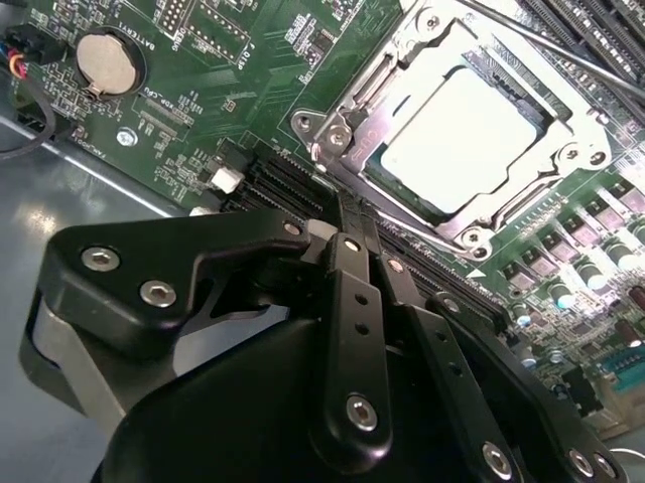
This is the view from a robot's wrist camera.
How far away does the point at <583, 144> sit from the point where this was shot?

I'd say 5.6 inches.

How far away does the point at <528, 395> sit from the point where this was shot?

I'd say 3.6 inches.

How far away does the point at <379, 366> sit from the point where this was shot?

I'd say 2.9 inches.

How far away does the point at <448, 217> sit from the point where this was shot?

I'd say 6.3 inches.

How far away does the point at <366, 281> sit from the point where this was shot?

I'd say 4.2 inches.

How far away does the point at <196, 205> sit from the point where this was shot?

I'd say 6.7 inches.

